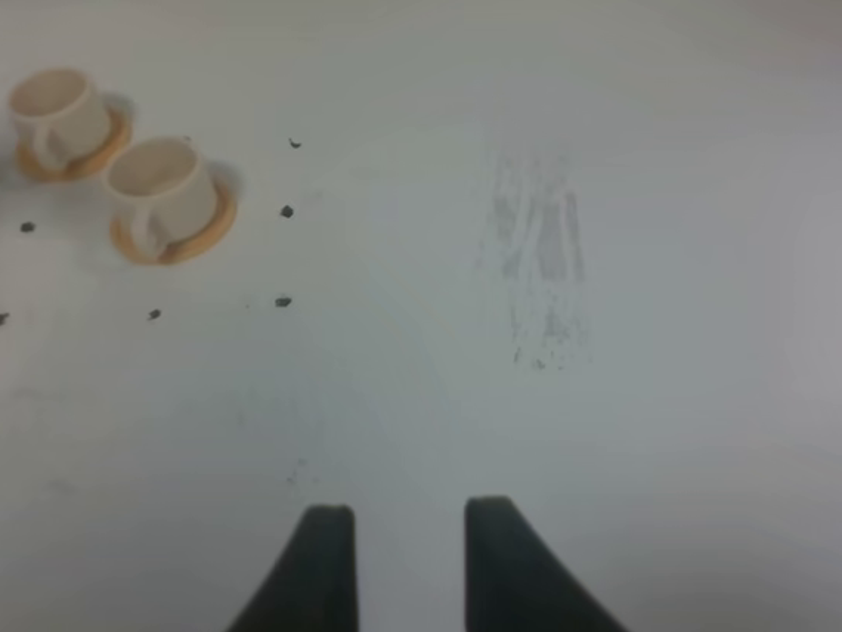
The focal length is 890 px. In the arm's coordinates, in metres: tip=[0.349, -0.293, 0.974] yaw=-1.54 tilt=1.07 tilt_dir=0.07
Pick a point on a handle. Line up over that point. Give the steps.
Handle: pixel (148, 235)
Going straight down, the gripper lands: below the picture
Gap right in the picture ≈ -0.143 m
Gap up in the picture ≈ 0.296 m
Picture right, in the arm's axes = (cos(yaw), sin(yaw)) = (cos(-1.54), sin(-1.54)) = (0.031, -1.000)
Picture up, in the arm's axes = (-sin(yaw), cos(yaw)) = (1.000, 0.031)
Move = gap right × picture right + gap up × picture up = -0.143 × (0.031, -1.000) + 0.296 × (1.000, 0.031) = (0.292, 0.152) m
Goal = tip + move = (0.349, -0.293) + (0.292, 0.152) = (0.641, -0.141) m
Distance to move = √(0.292² + 0.152²) = 0.329 m
Lined up before the move (within 0.02 m)? 0.329 ≥ 0.02, so no
